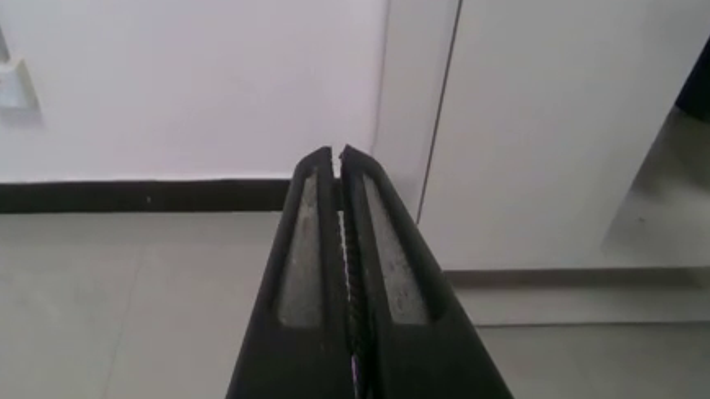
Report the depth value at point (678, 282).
I'd estimate 77.1 centimeters.
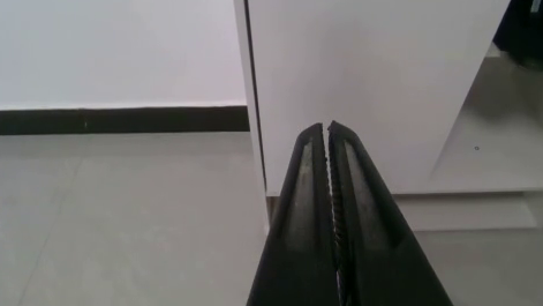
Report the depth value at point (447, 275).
I'd estimate 53.4 centimeters.
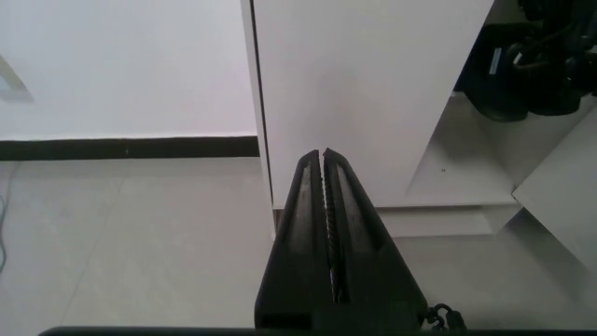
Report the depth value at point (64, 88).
I'd estimate 55.3 centimeters.
